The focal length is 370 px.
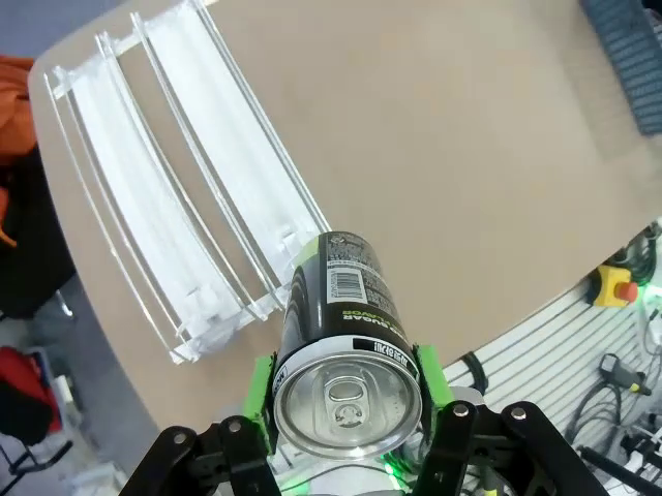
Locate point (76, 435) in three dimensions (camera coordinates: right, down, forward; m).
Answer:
(-1.163, 0.744, 1.246)

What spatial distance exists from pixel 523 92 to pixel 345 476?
0.630 meters

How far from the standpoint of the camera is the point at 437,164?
0.423m

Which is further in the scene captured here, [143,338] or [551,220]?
[551,220]

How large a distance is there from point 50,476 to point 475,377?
1.955 metres

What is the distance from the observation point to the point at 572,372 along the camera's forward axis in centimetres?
64.4

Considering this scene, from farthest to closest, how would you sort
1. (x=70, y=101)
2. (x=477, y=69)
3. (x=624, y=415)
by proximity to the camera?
(x=624, y=415) > (x=477, y=69) > (x=70, y=101)

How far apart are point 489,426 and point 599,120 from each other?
1.916 ft

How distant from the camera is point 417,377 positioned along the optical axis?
122 millimetres

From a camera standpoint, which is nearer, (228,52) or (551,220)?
(228,52)

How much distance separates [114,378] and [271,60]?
54.37 inches

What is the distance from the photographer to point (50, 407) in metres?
1.039

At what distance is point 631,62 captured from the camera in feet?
1.291

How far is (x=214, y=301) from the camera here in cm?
39.2

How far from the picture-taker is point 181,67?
36.5cm

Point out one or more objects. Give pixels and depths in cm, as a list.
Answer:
- held black can (340,329): 12.9 cm

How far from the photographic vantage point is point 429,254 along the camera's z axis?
430 millimetres

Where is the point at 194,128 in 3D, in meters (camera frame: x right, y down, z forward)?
(-0.160, -0.154, 0.375)
